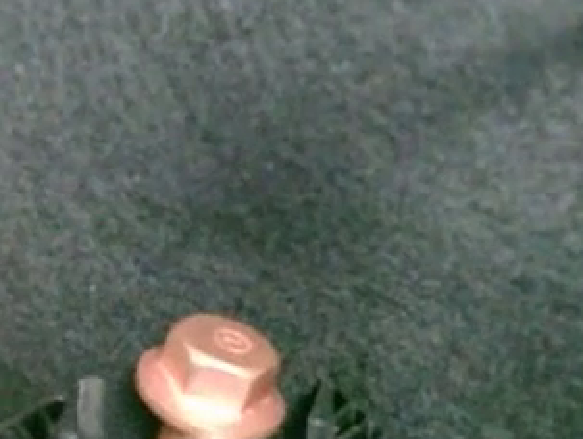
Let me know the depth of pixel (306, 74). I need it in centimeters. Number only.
11.9

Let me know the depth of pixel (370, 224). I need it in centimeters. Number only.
12.2

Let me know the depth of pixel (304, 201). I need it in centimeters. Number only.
12.3

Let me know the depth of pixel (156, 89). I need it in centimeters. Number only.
12.3

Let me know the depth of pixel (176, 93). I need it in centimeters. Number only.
12.3

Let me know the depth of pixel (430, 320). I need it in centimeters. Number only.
12.4

